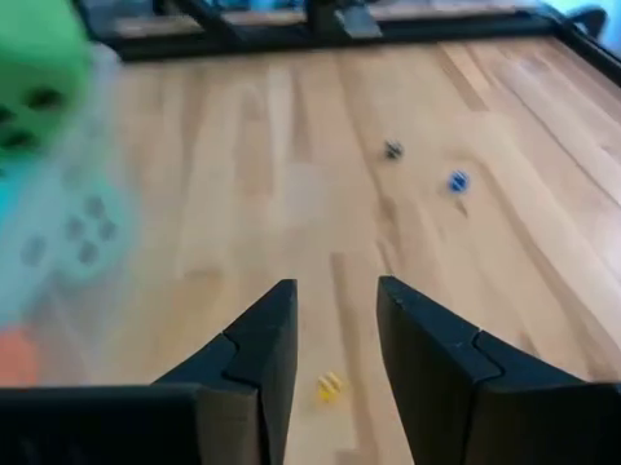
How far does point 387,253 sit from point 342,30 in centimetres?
43.4

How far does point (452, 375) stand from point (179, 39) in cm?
71.2

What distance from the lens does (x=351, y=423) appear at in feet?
0.849

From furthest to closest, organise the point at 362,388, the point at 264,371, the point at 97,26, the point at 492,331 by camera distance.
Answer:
the point at 97,26, the point at 492,331, the point at 362,388, the point at 264,371

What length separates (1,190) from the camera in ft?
0.639

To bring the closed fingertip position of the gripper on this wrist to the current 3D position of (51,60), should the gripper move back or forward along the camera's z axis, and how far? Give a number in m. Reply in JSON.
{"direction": "forward", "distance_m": 0.067}

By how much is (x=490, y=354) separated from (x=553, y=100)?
0.562m

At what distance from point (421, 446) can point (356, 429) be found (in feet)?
0.633

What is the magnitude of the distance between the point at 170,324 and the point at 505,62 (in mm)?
569

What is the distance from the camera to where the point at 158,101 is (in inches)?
21.58

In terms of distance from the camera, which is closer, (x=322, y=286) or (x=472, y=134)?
(x=322, y=286)

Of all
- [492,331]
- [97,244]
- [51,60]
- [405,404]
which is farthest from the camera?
[97,244]

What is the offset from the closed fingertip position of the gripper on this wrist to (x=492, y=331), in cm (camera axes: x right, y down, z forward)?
(12.0, 5.2, 19.1)

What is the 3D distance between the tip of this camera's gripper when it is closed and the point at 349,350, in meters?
0.195

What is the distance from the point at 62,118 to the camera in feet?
0.690

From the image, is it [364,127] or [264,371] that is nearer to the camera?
[264,371]

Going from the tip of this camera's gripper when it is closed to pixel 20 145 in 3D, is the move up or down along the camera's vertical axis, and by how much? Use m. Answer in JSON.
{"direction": "up", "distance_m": 0.062}

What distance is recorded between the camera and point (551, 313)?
12.19 inches

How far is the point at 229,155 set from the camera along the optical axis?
457mm

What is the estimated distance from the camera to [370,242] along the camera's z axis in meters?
0.364

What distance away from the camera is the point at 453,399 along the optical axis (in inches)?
2.57

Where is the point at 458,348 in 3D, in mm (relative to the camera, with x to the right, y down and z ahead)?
(24, 19, 69)

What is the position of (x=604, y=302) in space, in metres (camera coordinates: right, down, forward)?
(0.219, 0.053, 0.315)

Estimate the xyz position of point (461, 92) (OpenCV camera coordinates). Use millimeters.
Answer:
(194, -181, 542)

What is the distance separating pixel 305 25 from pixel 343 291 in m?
0.491

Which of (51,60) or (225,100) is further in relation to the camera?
(225,100)

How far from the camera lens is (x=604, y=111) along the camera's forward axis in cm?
50.2
